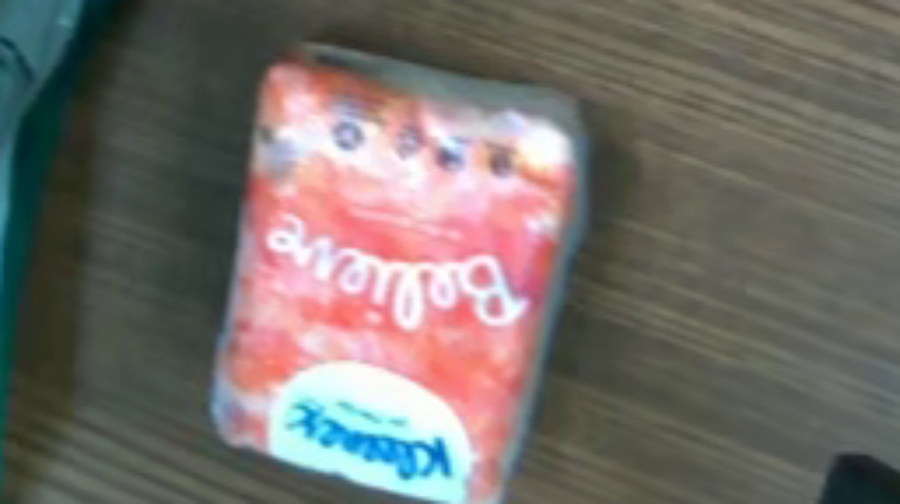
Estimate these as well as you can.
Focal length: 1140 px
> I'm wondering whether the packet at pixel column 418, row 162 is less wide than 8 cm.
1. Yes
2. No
1.
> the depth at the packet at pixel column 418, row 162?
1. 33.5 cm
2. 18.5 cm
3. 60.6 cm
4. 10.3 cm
2.
